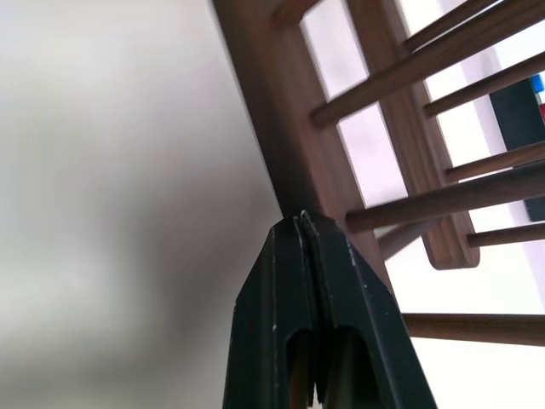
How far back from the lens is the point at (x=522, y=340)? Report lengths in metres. 0.084 m
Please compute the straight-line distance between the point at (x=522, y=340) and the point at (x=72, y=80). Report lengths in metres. 0.135 m
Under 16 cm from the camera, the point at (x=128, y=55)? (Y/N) Y
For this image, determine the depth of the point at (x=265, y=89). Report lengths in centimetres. 10.4 cm
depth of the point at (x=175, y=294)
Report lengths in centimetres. 9.0 cm
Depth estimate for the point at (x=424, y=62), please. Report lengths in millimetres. 83 mm
